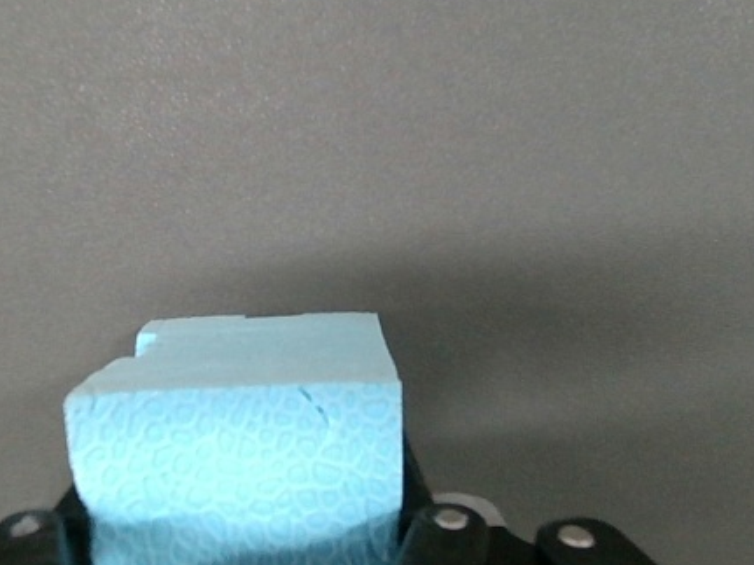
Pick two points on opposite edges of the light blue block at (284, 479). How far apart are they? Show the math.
Real size ≈ 5.7 cm
Edge pixels: (76, 479), (401, 479)
Size in the image = 401 - 76 = 325 px
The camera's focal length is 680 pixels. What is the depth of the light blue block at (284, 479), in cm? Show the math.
Distance = focal length × real size / size in the image = 680 × 5.7 / 325 = 11.9 cm
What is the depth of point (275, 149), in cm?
17.2
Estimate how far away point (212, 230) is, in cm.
17.3
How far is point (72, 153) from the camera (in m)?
0.173
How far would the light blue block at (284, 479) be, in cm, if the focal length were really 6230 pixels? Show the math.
Distance = focal length × real size / size in the image = 6230 × 5.7 / 325 = 109.3 cm
